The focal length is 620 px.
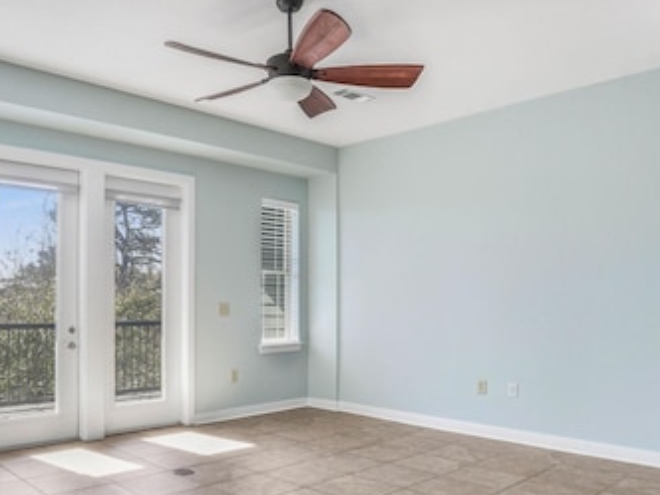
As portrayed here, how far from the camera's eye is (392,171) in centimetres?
640

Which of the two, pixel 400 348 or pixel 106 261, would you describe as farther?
pixel 400 348

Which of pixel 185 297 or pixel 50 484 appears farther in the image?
pixel 185 297

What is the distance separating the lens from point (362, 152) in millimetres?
6666

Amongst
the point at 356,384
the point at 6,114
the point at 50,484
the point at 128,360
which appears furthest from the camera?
the point at 356,384

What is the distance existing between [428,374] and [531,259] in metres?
1.42

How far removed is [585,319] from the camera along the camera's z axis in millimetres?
5072

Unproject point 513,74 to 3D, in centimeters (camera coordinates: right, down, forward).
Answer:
(131, -124, 490)

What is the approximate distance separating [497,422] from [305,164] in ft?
10.2

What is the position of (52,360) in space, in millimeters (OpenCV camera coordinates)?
(-2335, 950, 4881)

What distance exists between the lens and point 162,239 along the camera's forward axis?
19.0 feet

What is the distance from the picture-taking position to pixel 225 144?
570 centimetres

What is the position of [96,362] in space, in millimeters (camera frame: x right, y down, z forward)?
(-2017, 993, 5051)

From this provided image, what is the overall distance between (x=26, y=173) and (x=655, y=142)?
4.73 meters

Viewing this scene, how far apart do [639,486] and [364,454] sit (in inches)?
71.8

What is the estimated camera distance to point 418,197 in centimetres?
617

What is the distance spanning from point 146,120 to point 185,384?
247 centimetres

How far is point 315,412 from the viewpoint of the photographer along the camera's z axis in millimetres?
6542

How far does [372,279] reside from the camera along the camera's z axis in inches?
254

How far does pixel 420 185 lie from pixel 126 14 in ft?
10.9

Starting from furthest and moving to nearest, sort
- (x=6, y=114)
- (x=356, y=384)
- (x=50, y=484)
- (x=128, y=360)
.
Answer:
(x=356, y=384), (x=128, y=360), (x=6, y=114), (x=50, y=484)

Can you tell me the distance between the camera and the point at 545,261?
17.5ft

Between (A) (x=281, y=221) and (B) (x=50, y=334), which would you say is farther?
(A) (x=281, y=221)
